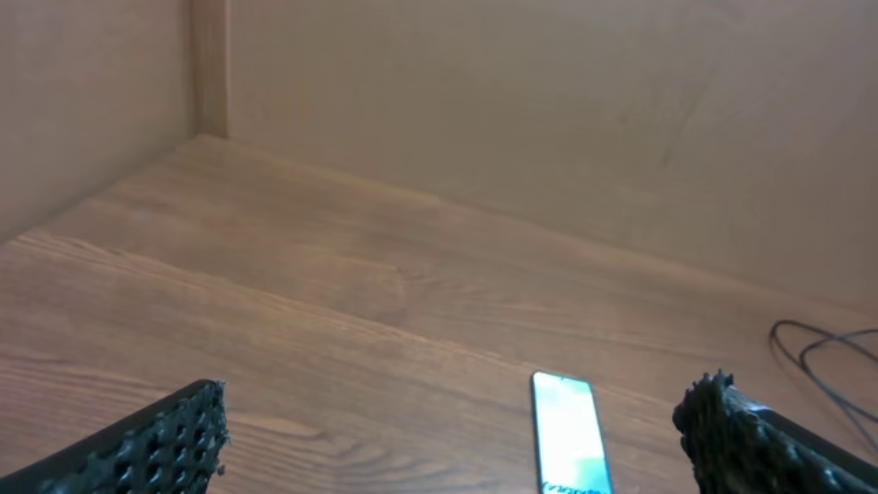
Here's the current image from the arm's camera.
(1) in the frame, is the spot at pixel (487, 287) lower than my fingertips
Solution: no
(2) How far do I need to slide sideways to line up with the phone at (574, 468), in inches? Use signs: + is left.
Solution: -5.5
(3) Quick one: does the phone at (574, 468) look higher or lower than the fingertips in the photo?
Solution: lower
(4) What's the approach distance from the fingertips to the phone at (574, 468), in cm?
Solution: 24.0
